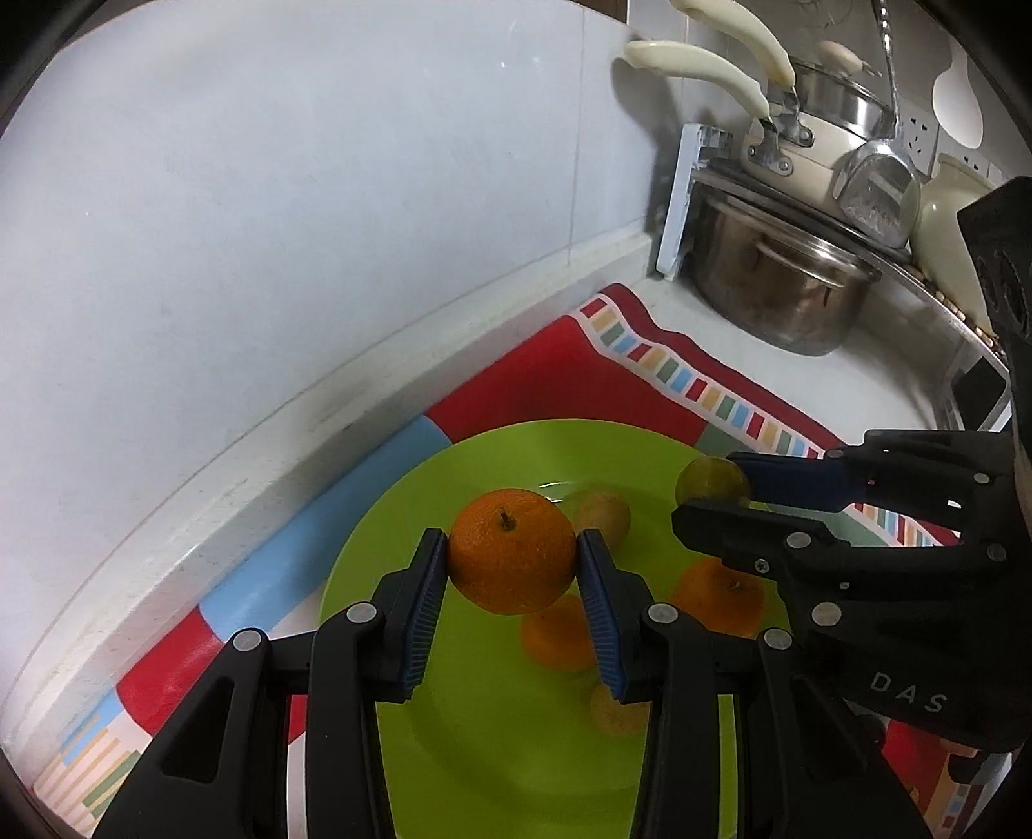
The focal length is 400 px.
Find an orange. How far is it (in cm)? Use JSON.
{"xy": [510, 543], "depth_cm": 10.0}
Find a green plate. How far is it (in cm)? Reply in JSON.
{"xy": [496, 750], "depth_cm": 11.5}
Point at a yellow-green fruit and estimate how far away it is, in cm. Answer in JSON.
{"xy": [718, 479], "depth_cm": 12.2}
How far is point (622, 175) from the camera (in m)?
0.258
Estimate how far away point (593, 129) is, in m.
0.202
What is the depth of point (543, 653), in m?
0.124
